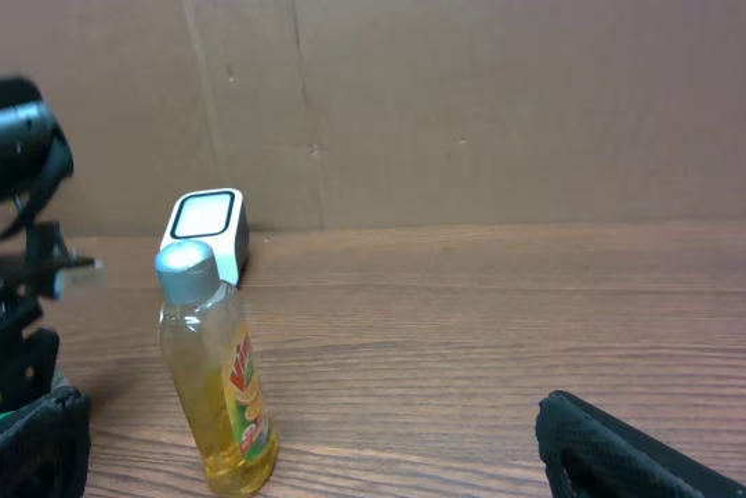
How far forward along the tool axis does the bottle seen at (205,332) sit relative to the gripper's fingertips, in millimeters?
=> Around 128 mm forward.
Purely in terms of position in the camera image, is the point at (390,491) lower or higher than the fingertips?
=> In the camera image, the point at (390,491) appears lower than the fingertips.
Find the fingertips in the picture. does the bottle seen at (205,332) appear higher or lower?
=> The bottle seen at (205,332) is higher in the picture.
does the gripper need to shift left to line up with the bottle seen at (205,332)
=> yes
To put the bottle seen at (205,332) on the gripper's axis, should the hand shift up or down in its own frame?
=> Go down.
